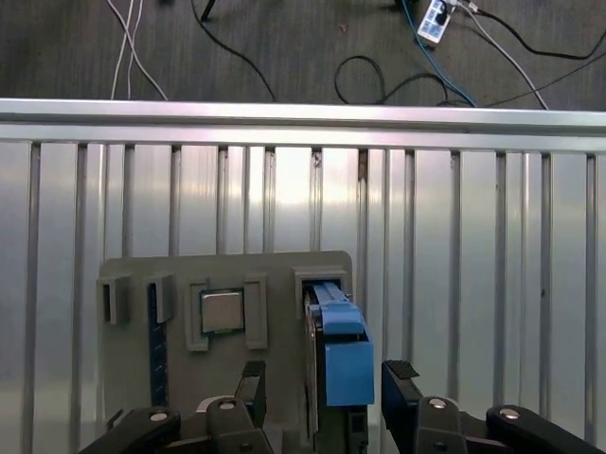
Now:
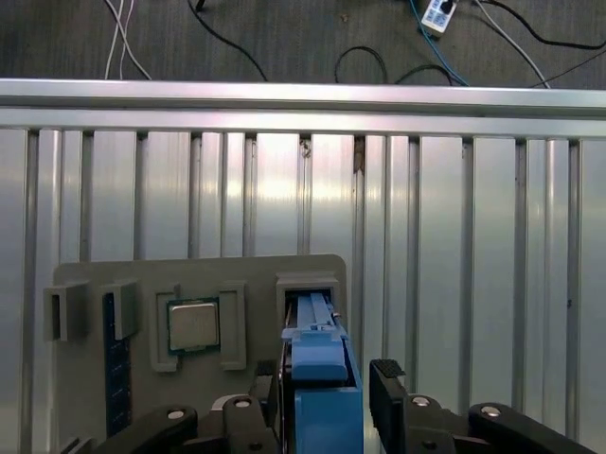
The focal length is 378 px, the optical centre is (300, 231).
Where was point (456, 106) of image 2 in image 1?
[446, 124]
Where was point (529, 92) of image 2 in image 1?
[508, 112]
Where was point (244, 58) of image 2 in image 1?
[248, 66]
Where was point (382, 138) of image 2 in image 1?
[382, 151]
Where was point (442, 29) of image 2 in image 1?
[437, 40]
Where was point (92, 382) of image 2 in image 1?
[134, 361]
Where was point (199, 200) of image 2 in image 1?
[225, 205]
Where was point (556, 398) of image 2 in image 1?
[531, 374]
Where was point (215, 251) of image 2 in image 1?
[239, 248]
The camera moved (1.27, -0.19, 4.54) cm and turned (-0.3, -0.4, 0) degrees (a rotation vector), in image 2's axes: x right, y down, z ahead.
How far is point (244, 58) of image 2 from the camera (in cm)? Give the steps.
In image 1: (248, 66)
Lens distortion: small
With the camera's turn undone = (248, 66) rotated by (0.3, 0.4, 0) degrees = (251, 64)
Disparity in x = 251 - 244 = 7 px, too small to triangulate
Estimated depth ≈ 111.6 cm
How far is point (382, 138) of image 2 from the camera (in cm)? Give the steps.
In image 1: (382, 151)
Lens distortion: small
With the camera's turn undone = (382, 151) rotated by (0.3, 0.4, 0) degrees = (385, 149)
Disparity in y = 149 - 138 = 11 px
Pixels from centre = 149 - 231 = -82 px
Depth = (focal length * move down - pixels from centre * move ahead) / disparity = (378 * (-0.19) - (-82) * 4.54) / 11 = (-71.82 - (-372.28)) / 11 = 300.46 / 11 = 27.3 cm
